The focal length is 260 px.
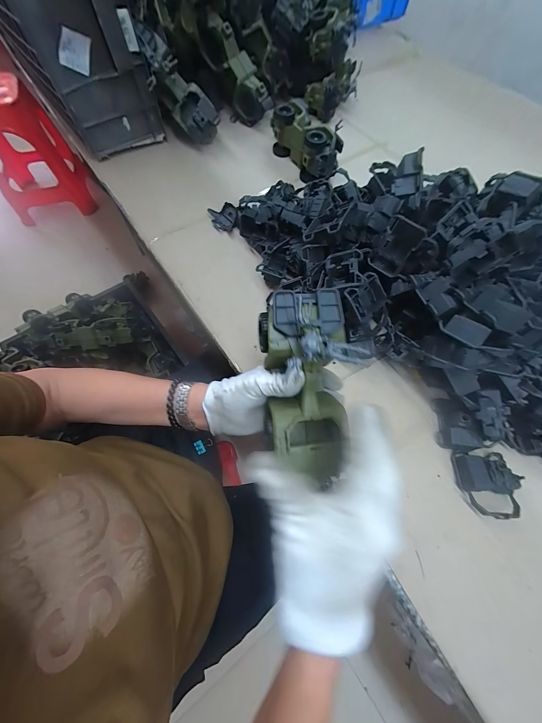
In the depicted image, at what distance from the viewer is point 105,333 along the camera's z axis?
658 millimetres

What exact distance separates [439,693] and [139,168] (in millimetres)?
1484

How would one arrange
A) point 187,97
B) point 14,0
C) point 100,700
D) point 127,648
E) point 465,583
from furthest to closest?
point 187,97, point 14,0, point 465,583, point 127,648, point 100,700

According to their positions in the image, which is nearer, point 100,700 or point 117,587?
point 100,700

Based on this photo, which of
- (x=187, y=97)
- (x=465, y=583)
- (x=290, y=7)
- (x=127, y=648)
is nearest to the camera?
(x=127, y=648)

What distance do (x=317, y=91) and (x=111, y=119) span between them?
490 millimetres

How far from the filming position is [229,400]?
0.28 m

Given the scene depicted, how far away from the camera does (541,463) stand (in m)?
0.35

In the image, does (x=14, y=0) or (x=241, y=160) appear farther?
(x=241, y=160)

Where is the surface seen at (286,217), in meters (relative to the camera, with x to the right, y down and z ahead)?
(0.026, -0.245, 0.438)

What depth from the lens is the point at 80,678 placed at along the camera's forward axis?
15.5 cm

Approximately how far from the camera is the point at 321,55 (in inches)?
23.78

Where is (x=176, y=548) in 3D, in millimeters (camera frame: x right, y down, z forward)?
(-103, 202, 278)

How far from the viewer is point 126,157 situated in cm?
57.2

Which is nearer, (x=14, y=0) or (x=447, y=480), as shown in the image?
(x=447, y=480)

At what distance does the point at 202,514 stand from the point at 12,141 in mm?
2023

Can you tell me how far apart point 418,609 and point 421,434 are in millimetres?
192

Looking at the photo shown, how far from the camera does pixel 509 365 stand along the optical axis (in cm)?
31.5

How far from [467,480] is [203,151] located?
796mm

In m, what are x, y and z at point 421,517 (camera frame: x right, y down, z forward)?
(0.184, 0.192, 0.316)

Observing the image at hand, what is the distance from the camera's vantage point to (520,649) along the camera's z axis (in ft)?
0.89

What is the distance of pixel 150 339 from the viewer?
0.77m

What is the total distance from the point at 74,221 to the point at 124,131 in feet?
3.76
